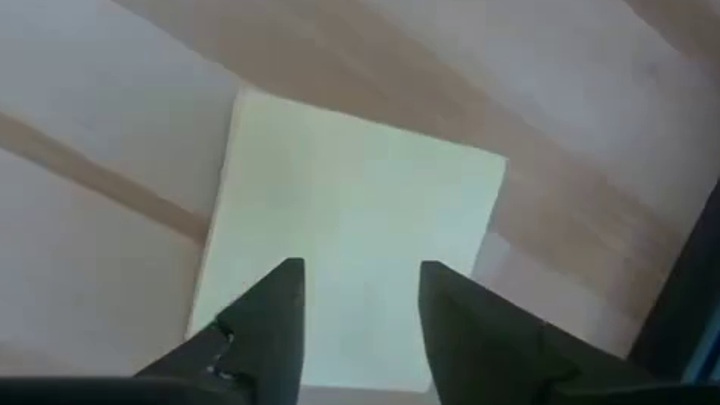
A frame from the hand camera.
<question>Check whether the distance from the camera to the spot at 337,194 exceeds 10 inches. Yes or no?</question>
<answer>No</answer>
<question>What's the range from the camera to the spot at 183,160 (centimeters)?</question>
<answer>Close to 12.7 centimeters.</answer>
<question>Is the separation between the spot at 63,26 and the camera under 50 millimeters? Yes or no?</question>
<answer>No</answer>
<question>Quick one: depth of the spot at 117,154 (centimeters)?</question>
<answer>Roughly 12.1 centimeters from the viewpoint.</answer>
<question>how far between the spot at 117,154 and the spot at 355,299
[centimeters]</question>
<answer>The distance is about 7.9 centimeters.</answer>
